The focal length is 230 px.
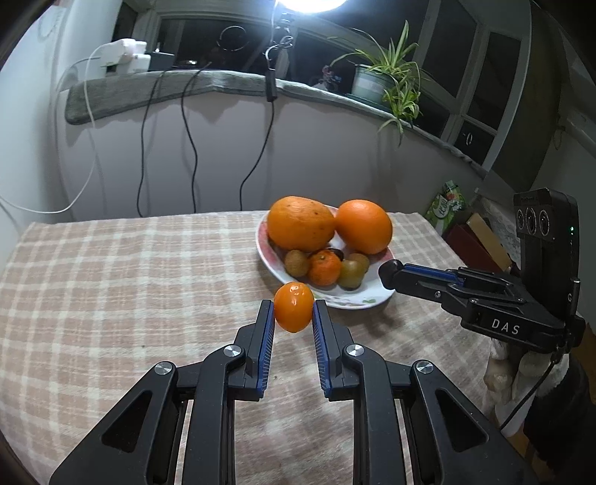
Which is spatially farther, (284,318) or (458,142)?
(458,142)

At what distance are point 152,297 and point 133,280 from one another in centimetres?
3.3

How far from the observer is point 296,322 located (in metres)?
0.117

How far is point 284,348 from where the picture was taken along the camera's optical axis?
190 millimetres

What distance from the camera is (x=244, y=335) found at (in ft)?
0.295

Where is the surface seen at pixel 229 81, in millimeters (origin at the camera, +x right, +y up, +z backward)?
(-113, 295, -315)

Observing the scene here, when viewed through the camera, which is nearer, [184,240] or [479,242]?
[184,240]

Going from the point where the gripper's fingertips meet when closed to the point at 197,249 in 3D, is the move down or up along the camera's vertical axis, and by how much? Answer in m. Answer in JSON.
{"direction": "up", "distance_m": 0.034}

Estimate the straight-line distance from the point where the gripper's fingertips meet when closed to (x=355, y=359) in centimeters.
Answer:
6.3

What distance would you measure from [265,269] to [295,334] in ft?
0.278

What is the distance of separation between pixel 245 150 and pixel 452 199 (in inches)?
29.68

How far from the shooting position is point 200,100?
32.8 cm

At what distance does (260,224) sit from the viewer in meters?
0.258

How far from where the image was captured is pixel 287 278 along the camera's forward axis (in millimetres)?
213

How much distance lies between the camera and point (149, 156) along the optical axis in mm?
359

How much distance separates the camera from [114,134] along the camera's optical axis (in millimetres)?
292

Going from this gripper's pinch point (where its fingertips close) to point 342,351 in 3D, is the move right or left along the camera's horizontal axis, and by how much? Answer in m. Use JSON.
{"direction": "right", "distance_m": 0.019}

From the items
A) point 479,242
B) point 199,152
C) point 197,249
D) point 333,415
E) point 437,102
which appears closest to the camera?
point 333,415

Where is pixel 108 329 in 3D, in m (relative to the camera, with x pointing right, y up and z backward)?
(-0.166, -0.074, -0.146)

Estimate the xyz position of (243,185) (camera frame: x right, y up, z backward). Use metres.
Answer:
(-0.112, 0.139, -0.493)

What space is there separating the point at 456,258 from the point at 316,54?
1.986ft

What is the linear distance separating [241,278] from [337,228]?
128 mm

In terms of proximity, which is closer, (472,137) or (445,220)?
(445,220)

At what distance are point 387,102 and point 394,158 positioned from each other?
170 millimetres

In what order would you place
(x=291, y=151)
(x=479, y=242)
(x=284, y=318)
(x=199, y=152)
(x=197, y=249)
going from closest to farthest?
(x=284, y=318)
(x=197, y=249)
(x=199, y=152)
(x=291, y=151)
(x=479, y=242)

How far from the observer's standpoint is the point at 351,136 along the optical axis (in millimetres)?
493

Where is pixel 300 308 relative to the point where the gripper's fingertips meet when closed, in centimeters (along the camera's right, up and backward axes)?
(0.4, 0.3, 1.4)
